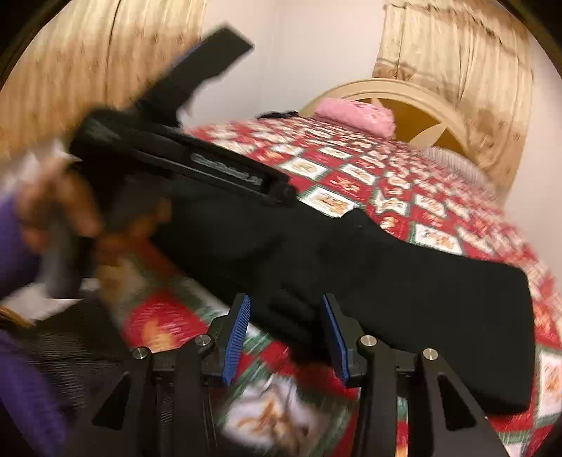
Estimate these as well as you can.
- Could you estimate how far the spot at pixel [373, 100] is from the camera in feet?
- about 4.4 ft
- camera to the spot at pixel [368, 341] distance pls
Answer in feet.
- about 0.2 ft
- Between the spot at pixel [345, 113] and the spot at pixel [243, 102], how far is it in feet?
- about 3.3 ft
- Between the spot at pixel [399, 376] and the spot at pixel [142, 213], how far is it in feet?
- about 0.5 ft
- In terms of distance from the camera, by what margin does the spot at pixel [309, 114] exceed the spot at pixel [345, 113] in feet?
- about 1.5 ft
